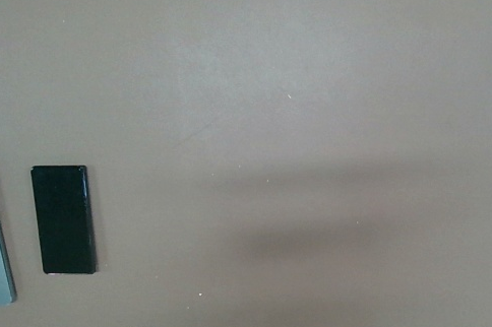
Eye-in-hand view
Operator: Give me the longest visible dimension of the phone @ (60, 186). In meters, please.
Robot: 0.156 meters
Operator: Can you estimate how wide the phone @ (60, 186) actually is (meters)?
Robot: 0.077 meters
